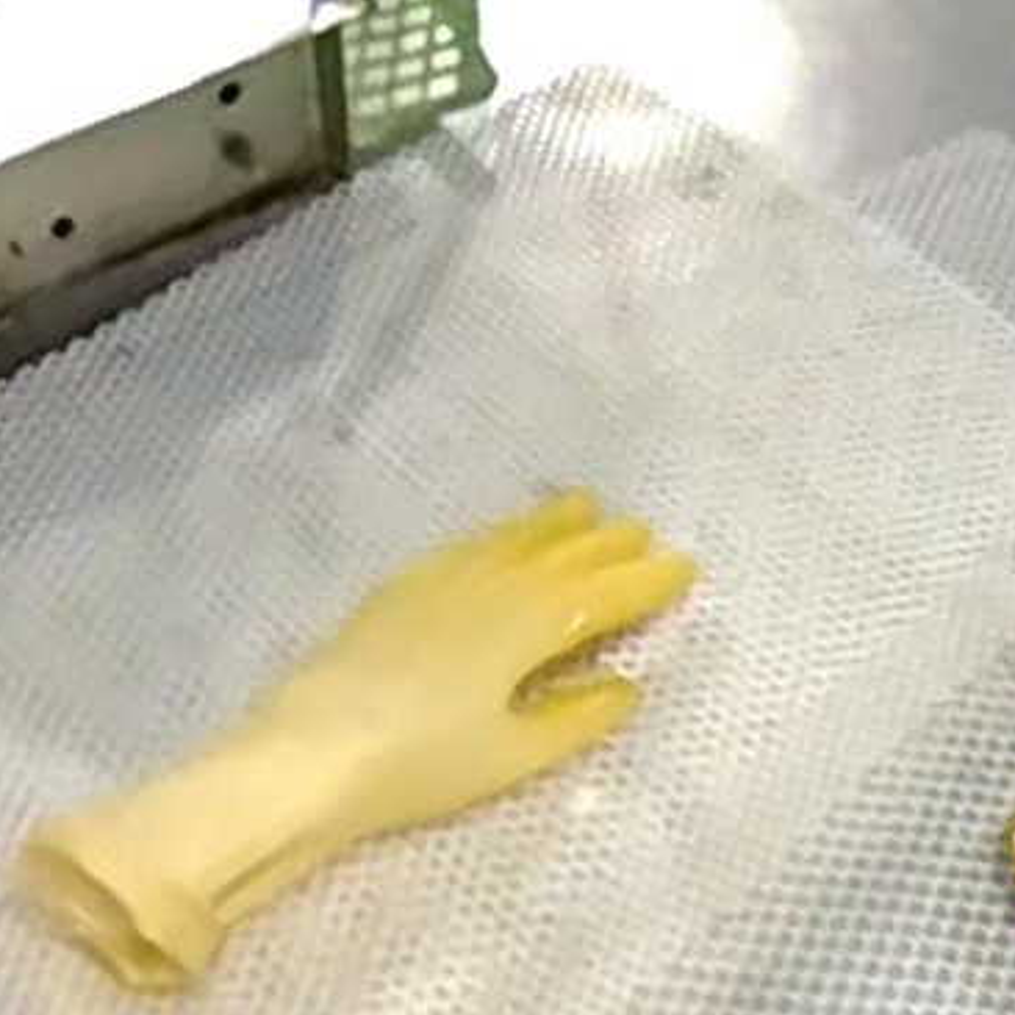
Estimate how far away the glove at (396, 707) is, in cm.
64.7
